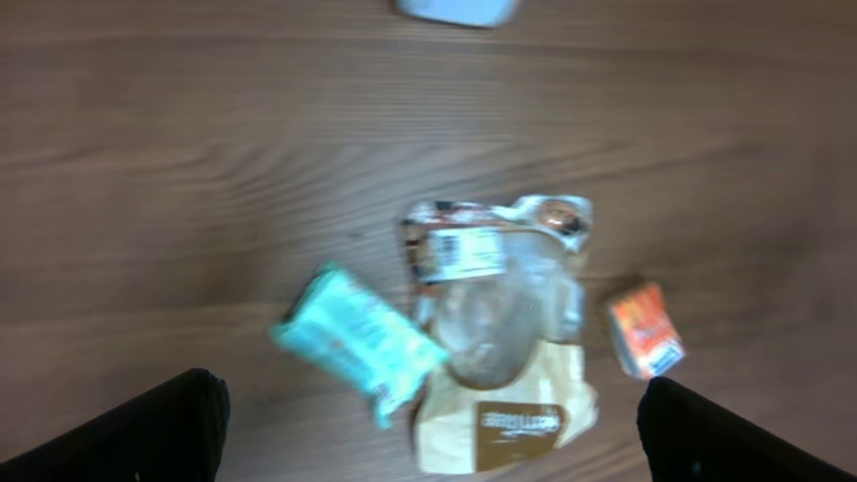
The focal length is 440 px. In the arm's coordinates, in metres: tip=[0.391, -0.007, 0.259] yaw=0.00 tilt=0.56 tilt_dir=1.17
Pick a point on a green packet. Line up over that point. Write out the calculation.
Green packet: pixel (346, 332)
Going straight down, the gripper lands at: (351, 303)
Offset right in the picture ~ -0.003 m
Offset up in the picture ~ -0.021 m
Picture right, in the arm's axes = (cos(yaw), sin(yaw)) = (cos(0.00), sin(0.00)) = (1.000, 0.000)
Picture up, in the arm's axes = (-sin(yaw), cos(yaw)) = (0.000, 1.000)
Move = offset right * picture right + offset up * picture up = -0.003 * (1.000, 0.000) + (-0.021) * (0.000, 1.000) = (-0.003, -0.021) m
Goal = tip + move = (0.391, -0.007) + (-0.003, -0.021) = (0.388, -0.028) m
Distance to move = sqrt((-0.003)**2 + (-0.021)**2) = 0.021 m
Lined up before the move (within 0.02 m)? 0.021 >= 0.02, so no
